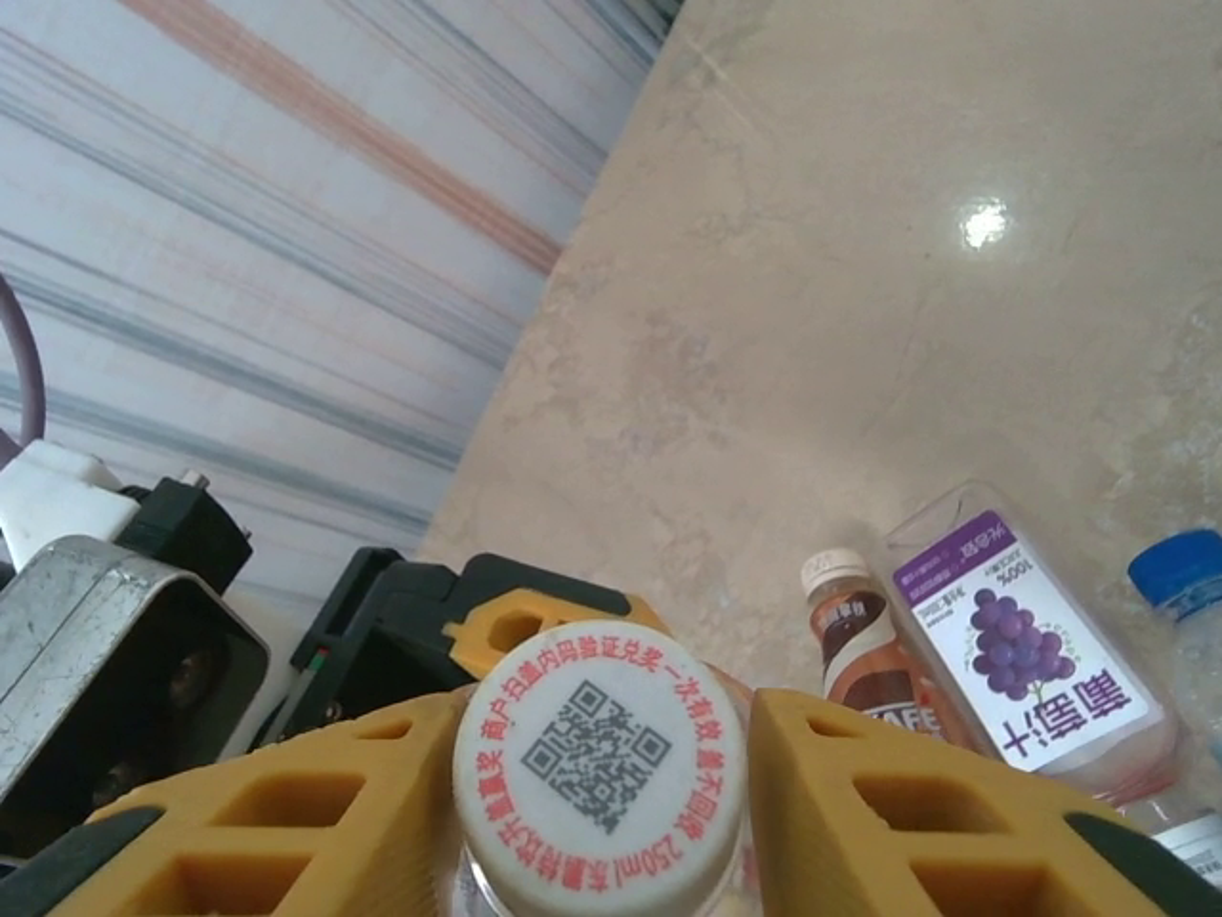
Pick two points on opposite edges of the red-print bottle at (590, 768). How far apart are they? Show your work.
Physical span ≈ 3.1 cm
Edges: (453, 768), (745, 768)
Span in pixels = 745 - 453 = 292 px
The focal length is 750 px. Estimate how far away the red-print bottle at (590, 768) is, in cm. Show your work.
Distance from the camera = focal length · physical span / span in pixels = 750 · 3.1 / 292 = 8.0 cm
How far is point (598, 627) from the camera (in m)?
0.089
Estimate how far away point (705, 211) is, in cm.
56.8
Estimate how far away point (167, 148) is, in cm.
55.0
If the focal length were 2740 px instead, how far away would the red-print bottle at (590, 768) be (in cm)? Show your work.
Distance from the camera = focal length · physical span / span in pixels = 2740 · 3.1 / 292 = 29.1 cm
